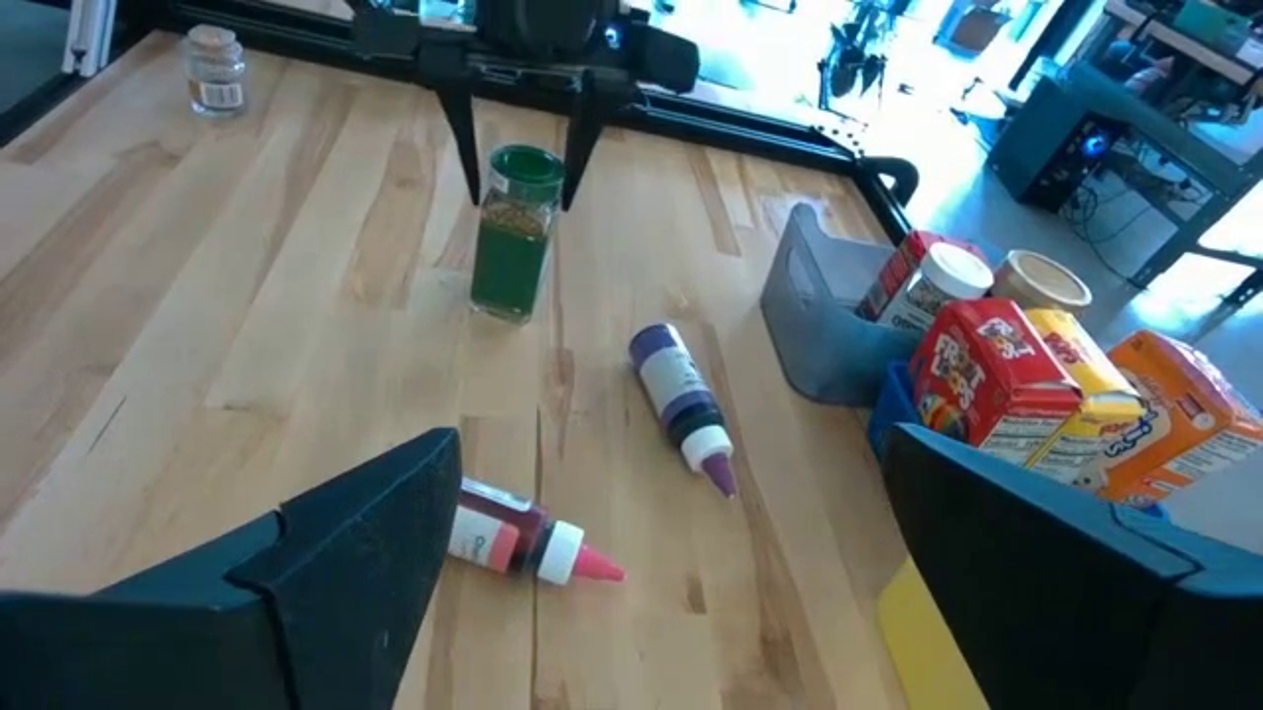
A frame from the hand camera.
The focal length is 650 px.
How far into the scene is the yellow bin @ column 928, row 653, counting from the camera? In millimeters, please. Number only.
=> 303
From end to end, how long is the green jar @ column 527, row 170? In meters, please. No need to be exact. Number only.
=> 0.11
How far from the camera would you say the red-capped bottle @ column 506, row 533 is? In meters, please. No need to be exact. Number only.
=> 0.29
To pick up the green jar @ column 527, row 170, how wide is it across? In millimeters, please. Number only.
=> 41
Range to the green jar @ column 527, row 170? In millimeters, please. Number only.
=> 370
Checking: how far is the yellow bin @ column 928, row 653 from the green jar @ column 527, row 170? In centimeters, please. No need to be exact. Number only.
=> 33
